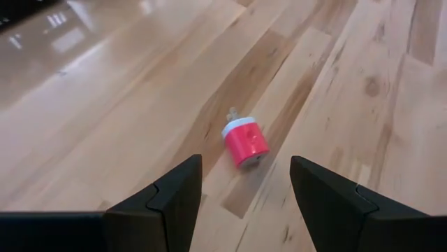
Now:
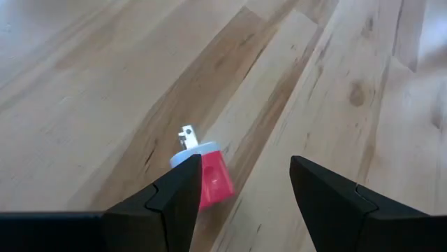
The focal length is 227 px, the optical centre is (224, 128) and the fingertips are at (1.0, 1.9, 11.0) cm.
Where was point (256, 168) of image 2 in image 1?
[286, 141]
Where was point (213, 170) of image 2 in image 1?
[253, 132]
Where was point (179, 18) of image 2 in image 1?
[220, 43]
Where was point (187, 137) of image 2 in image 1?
[233, 115]
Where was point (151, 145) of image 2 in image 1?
[207, 127]
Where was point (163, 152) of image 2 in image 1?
[216, 130]
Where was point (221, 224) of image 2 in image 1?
[262, 177]
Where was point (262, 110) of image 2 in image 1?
[288, 101]
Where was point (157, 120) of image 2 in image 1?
[209, 111]
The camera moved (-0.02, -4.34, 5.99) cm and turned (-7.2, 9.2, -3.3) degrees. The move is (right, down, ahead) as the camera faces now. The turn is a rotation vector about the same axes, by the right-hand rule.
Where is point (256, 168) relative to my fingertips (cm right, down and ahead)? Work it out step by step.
Same point in image 1: (286, 141)
Lens distortion: small
Corrected for the turn = (286, 141) rotated by (7.2, -9.2, 3.3) degrees = (248, 115)
Disparity in y = 115 - 168 = -53 px
Pixels from centre = 115 - 128 = -13 px
Depth = (focal length * move down - pixels from centre * move ahead) / disparity = (227 * (-4.34) - (-13) * 5.99) / (-53) = (-985.18 - (-77.87)) / (-53) = -907.31 / (-53) = 17.1 cm
Right of the camera = (x - centre x) * depth / focal length = (256 - 224) * 17.1 / 227 = 2.4 cm
Down from the camera = (y - centre y) * depth / focal length = (168 - 128) * 17.1 / 227 = 3.0 cm
From the fingertips = (right, down, depth) - fingertips = (2.4, 3.0, 17.1) - (1.0, 1.9, 11.0) = (1.4, 1.1, 6.1) cm
If I closed now, would that point be between the fingertips? no
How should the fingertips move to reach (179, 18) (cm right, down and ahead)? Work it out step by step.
Same point in image 1: (220, 43)
Lens distortion: small
Corrected for the turn = (220, 43) rotated by (7.2, -9.2, 3.3) degrees = (188, 6)
Disparity in y = 6 - 18 = -12 px
Pixels from centre = 6 - 128 = -122 px
Depth = (focal length * move down - pixels from centre * move ahead) / disparity = (227 * (-4.34) - (-122) * 5.99) / (-12) = (-985.18 - (-730.78)) / (-12) = -254.4 / (-12) = 21.2 cm
Right of the camera = (x - centre x) * depth / focal length = (179 - 224) * 21.2 / 227 = -4.2 cm
Down from the camera = (y - centre y) * depth / focal length = (18 - 128) * 21.2 / 227 = -10.3 cm
From the fingertips = (right, down, depth) - fingertips = (-4.2, -10.3, 21.2) - (1.0, 1.9, 11.0) = (-5.2, -12.2, 10.2) cm
If I closed now, would that point be between the fingertips? no
